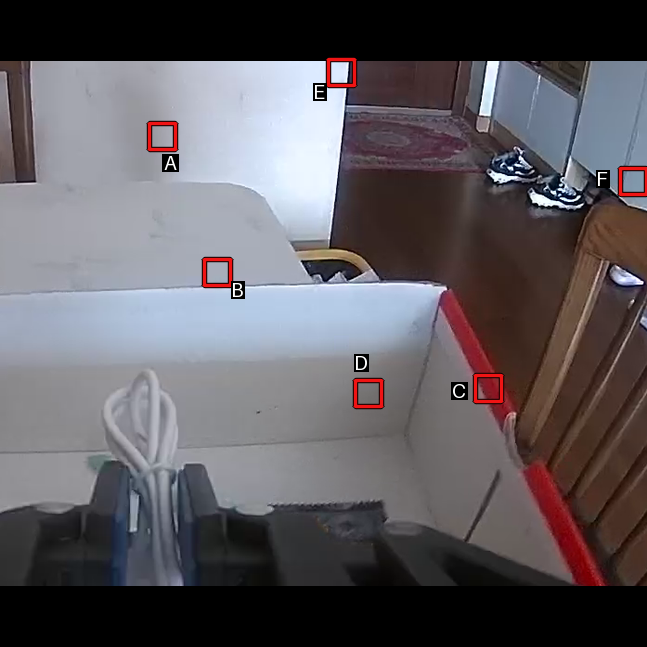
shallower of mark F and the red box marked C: the red box marked C
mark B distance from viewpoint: 21.3 in
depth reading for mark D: 15.4 in
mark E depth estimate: 51.3 in
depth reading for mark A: 50.6 in
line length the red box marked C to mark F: 85.1 in
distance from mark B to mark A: 33.1 in
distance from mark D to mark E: 41.5 in
